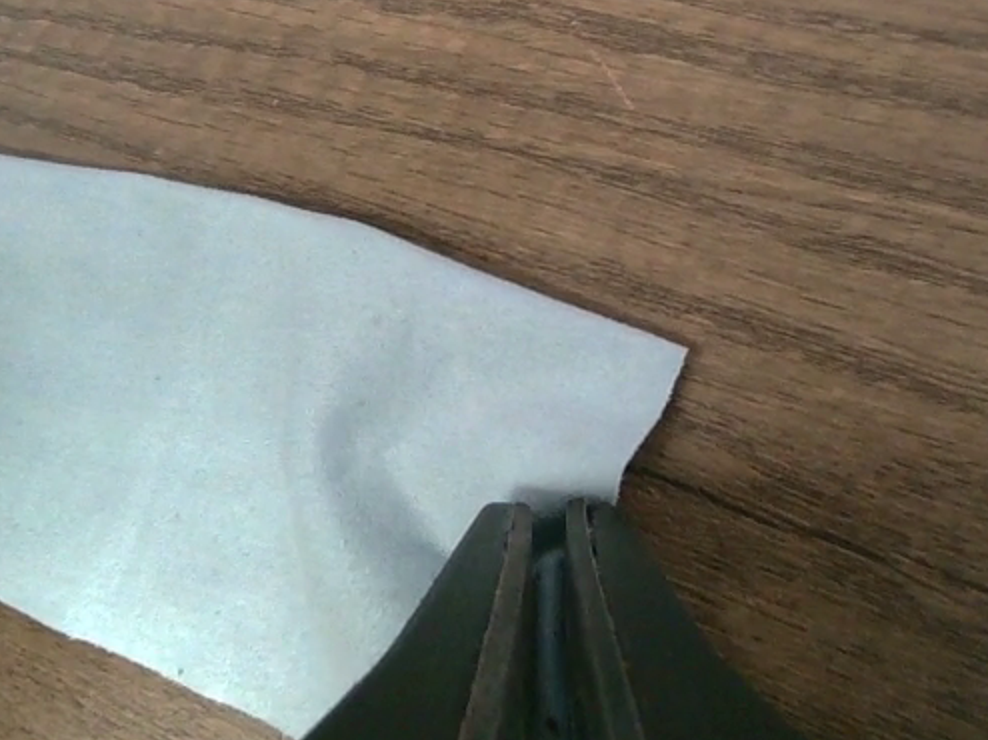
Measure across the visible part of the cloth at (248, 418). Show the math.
Physical size ≈ 6.9 cm
Edge pixels: (153, 668), (327, 216)
Size in pixels = √((327 − 153)² + (668 − 216)²) = 484 px
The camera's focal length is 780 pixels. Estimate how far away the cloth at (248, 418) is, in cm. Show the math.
Distance from the camera = focal length × physical size / size in pixels = 780 × 6.9 / 484 = 11.1 cm
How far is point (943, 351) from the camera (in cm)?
9.6
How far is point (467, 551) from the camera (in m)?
0.08
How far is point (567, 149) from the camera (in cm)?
11.6
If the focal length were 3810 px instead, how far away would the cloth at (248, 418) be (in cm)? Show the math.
Distance from the camera = focal length × physical size / size in pixels = 3810 × 6.9 / 484 = 54.3 cm
